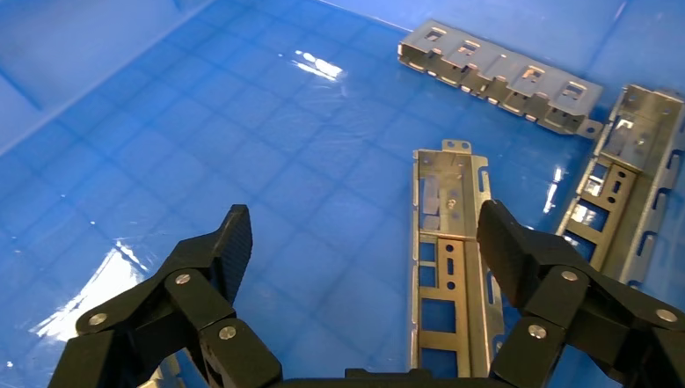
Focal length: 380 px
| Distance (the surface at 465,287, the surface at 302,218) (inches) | 3.4 |
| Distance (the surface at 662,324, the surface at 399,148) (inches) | 5.8 |
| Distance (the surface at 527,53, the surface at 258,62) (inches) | 6.8 |
